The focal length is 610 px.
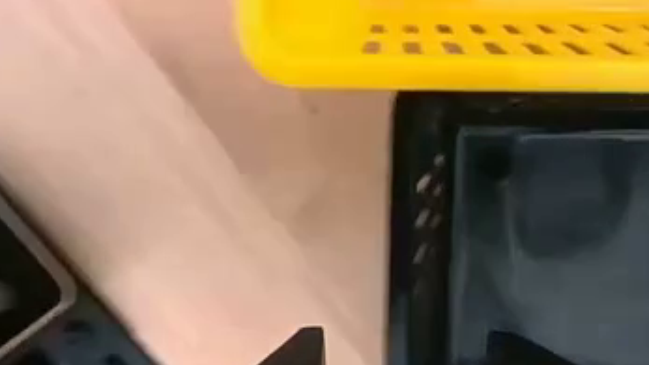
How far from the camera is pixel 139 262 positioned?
0.546 feet

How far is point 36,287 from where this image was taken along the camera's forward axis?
0.15 metres

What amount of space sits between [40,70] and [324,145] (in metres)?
0.07

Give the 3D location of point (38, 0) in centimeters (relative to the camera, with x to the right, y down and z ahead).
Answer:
(-6.9, -4.3, 15.4)

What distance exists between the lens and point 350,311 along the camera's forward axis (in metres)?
0.16

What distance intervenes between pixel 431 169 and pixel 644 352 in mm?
81

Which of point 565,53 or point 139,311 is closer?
point 565,53

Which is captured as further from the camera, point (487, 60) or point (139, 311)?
point (139, 311)

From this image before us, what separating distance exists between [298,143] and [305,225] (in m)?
0.02

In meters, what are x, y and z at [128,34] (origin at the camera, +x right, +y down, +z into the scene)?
(-0.047, -0.035, 0.153)

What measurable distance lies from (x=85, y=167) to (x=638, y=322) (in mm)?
150

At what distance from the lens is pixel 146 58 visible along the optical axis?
0.505 ft

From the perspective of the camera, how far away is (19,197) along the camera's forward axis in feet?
0.55

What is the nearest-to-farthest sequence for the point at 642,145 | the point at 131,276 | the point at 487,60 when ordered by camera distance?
the point at 487,60 < the point at 642,145 < the point at 131,276

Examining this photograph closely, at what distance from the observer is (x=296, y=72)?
0.296 feet

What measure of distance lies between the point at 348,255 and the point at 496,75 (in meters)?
0.08

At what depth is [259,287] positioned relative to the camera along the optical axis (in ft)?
0.54

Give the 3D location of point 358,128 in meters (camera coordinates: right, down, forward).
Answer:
(0.008, -0.013, 0.149)

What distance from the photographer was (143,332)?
0.561ft

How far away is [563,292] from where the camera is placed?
5.93 inches

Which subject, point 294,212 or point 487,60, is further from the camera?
point 294,212

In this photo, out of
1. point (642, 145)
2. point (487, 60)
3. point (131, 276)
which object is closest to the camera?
point (487, 60)

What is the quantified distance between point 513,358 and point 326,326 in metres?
0.08
